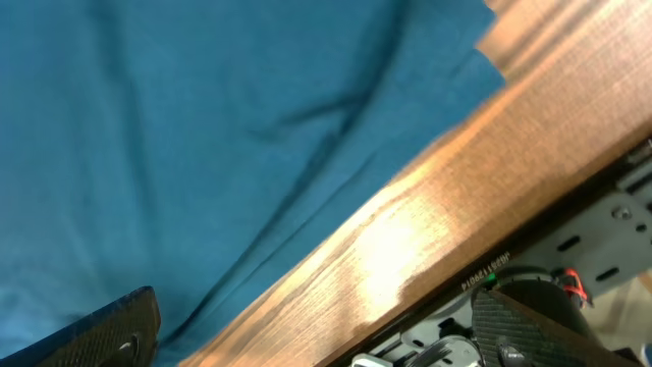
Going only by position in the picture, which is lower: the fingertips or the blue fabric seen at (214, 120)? The fingertips
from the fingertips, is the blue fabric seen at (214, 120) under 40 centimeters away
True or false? True
